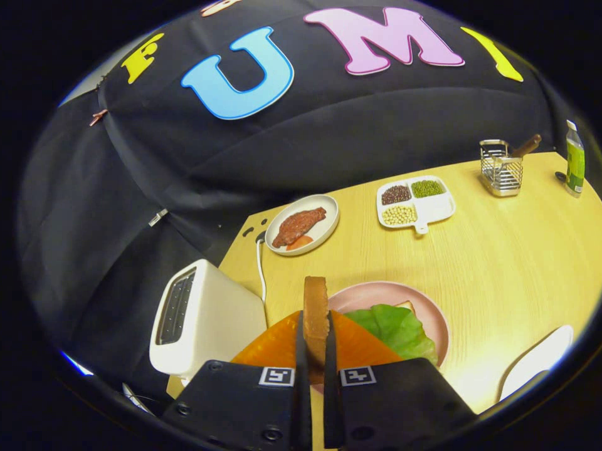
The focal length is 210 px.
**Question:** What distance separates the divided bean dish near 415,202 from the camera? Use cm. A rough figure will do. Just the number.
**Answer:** 36

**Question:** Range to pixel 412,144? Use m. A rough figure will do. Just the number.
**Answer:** 0.45

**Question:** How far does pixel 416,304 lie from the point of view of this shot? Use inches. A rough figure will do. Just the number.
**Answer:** 9

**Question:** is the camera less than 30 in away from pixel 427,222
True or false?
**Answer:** True.

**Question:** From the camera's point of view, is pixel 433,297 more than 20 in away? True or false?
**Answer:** False.

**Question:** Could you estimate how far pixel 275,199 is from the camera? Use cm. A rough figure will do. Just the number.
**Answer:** 72

